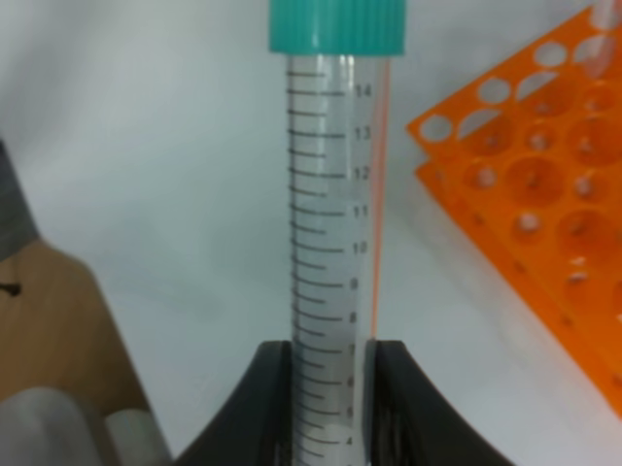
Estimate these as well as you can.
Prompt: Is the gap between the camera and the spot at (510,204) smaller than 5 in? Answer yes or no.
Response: no

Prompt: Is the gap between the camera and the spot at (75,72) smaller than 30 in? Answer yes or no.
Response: yes

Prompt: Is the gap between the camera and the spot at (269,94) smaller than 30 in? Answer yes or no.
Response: yes

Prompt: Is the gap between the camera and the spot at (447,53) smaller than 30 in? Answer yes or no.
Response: yes

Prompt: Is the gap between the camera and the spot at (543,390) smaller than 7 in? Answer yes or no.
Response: no

